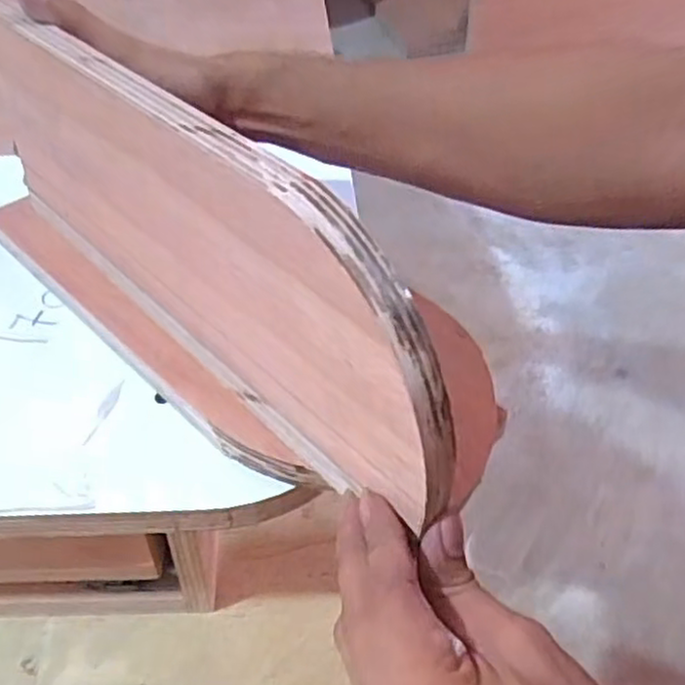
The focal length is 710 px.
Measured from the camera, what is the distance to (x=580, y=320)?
812 mm

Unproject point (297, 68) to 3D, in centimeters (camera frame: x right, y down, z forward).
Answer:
(-2.7, -15.2, 41.4)

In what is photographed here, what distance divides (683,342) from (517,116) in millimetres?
509

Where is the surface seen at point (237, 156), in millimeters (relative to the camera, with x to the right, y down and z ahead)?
(-42, -72, 282)

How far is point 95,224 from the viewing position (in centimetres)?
41.8

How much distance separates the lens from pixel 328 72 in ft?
1.35

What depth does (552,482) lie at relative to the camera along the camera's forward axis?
64.8 cm

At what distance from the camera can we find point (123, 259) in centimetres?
40.4

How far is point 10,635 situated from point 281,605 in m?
0.20

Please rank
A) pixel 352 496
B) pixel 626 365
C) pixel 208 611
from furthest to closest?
pixel 626 365, pixel 208 611, pixel 352 496

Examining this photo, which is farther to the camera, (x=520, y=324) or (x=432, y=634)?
(x=520, y=324)

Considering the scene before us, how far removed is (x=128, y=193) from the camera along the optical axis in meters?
0.36

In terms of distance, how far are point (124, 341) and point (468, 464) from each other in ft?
0.67

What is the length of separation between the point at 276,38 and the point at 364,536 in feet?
2.15

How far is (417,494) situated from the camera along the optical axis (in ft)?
0.90

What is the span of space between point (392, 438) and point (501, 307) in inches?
22.96

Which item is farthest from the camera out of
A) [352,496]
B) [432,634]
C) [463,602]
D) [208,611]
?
[208,611]

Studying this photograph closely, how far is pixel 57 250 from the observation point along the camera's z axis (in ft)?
1.50

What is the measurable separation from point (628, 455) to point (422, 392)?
491mm

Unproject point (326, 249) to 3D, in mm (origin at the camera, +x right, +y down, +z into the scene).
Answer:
(-6, -32, 254)

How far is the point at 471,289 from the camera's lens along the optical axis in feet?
2.80

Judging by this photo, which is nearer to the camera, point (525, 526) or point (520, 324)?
point (525, 526)

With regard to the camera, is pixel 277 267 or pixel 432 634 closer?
pixel 432 634
